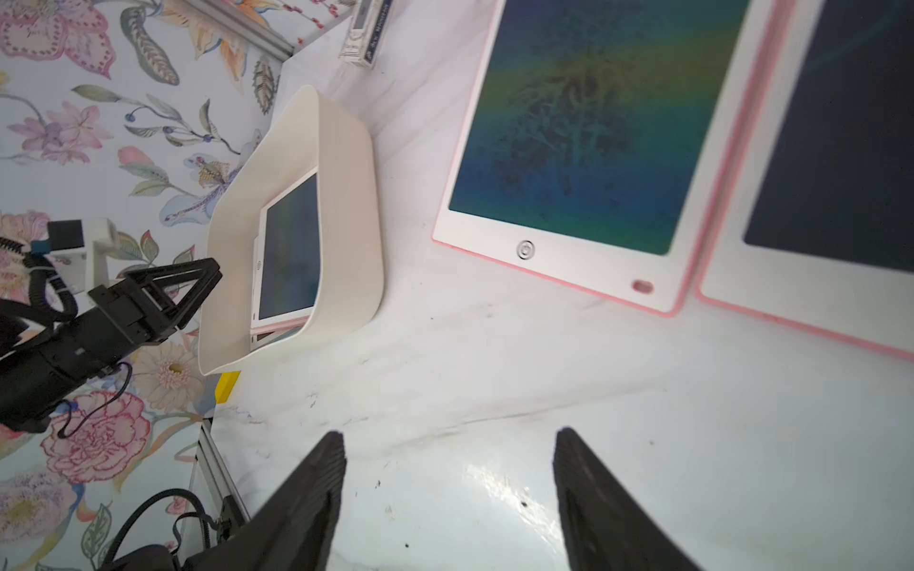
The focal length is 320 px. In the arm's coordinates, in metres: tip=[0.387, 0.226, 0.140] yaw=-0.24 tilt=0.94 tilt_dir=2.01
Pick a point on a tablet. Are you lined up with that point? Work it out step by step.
Tablet: at (610, 86)
Where the gripper would land if lowered straight down: (588, 403)
Error right in the image ≈ 0.032 m
Error up in the image ≈ 0.183 m
Image right, in the arm's axes = (cos(yaw), sin(yaw)) = (cos(-0.24), sin(-0.24)) = (0.971, -0.238)
Image up, in the arm's axes = (-sin(yaw), cos(yaw)) = (0.238, 0.971)
Move = error right × image right + error up × image up = 0.032 × (0.971, -0.238) + 0.183 × (0.238, 0.971) = (0.075, 0.170) m
Goal = tip + move = (0.387, 0.226) + (0.075, 0.170) = (0.462, 0.396) m
Distance to move = √(0.075² + 0.170²) = 0.186 m
Lined up (within 0.02 m)? 0.186 ≥ 0.02, so no
